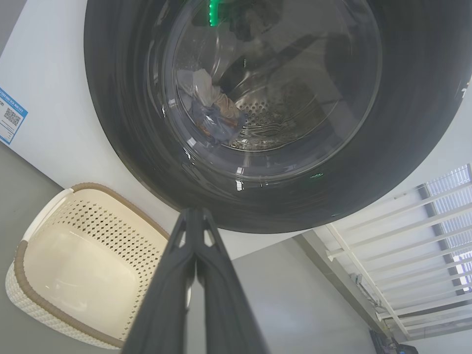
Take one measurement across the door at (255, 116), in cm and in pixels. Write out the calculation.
Real size ≈ 46.8 cm
Edges: (98, 116), (454, 116)
Size in pixels = 454 - 98 = 356 px
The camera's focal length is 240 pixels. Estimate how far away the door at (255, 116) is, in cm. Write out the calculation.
Depth = focal length × real size / size in pixels = 240 × 46.8 / 356 = 31.6 cm
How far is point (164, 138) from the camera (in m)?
0.384
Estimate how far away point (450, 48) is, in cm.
23.8
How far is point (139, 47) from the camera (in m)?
0.314
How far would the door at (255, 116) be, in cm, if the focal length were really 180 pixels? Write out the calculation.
Depth = focal length × real size / size in pixels = 180 × 46.8 / 356 = 23.7 cm
